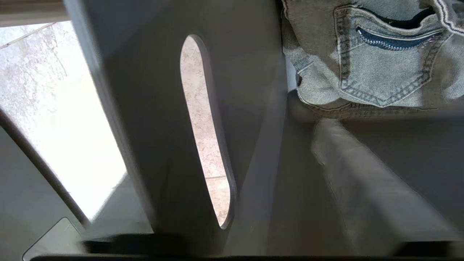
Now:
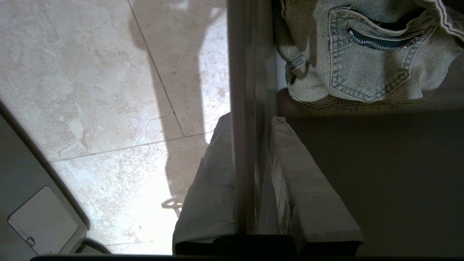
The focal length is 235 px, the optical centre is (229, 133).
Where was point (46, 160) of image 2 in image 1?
[66, 190]
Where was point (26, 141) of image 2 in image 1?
[45, 173]
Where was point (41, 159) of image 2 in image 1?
[60, 190]
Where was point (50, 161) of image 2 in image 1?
[69, 191]
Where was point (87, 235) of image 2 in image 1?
out of view
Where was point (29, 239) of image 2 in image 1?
out of view
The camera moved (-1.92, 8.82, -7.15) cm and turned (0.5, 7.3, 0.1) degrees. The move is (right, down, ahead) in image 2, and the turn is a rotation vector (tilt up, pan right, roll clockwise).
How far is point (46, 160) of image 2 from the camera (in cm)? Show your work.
Match in image 1: (66, 190)
Lens distortion: small
Without the rotation = (66, 190) rotated by (-0.5, -7.3, -0.1) degrees = (17, 199)
Disparity in y = 199 - 160 = 39 px
Pixels from centre = 199 - 133 = 66 px
Depth = (focal length * move down - pixels from centre * move ahead) / disparity = (235 * 8.82 - 66 * (-7.15)) / 39 = (2072.7 - (-471.9)) / 39 = 2544.6 / 39 = 65.2 cm
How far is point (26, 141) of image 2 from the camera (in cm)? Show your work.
Match in image 1: (45, 173)
Lens distortion: small
Without the rotation = (45, 173) rotated by (-0.5, -7.3, -0.1) degrees = (-9, 180)
Disparity in y = 180 - 141 = 39 px
Pixels from centre = 180 - 133 = 47 px
Depth = (focal length * move down - pixels from centre * move ahead) / disparity = (235 * 8.82 - 47 * (-7.15)) / 39 = (2072.7 - (-336.05)) / 39 = 2408.75 / 39 = 61.8 cm
